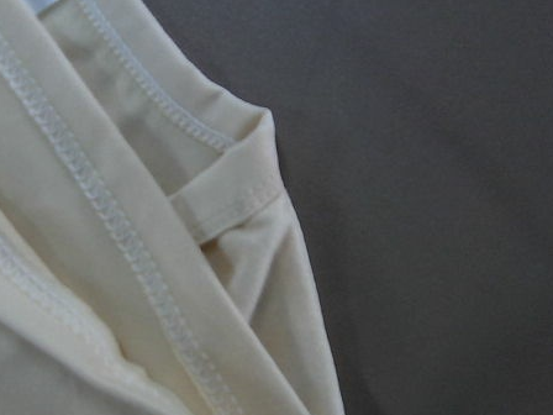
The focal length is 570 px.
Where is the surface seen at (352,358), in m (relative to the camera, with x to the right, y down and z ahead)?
(0.021, 0.042, 0.158)

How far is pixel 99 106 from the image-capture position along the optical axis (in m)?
0.17

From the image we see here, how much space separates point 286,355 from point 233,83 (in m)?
0.08

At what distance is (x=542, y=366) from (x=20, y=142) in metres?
0.16

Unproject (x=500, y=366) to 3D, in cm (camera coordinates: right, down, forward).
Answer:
(6.1, 4.3, 15.5)

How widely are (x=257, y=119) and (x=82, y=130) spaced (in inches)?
2.03

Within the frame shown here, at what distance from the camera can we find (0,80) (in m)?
0.17

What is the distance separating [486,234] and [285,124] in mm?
64

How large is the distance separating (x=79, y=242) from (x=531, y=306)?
127 millimetres

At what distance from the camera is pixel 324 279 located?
0.16 meters

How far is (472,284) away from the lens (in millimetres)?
158

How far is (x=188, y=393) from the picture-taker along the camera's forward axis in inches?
6.15

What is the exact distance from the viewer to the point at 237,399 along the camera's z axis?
15.4cm

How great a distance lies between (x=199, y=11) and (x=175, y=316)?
9.0cm

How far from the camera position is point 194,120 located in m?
0.17

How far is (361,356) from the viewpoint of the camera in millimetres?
158

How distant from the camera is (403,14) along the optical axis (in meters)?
0.17

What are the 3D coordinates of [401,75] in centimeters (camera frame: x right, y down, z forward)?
(3.5, -3.7, 16.6)
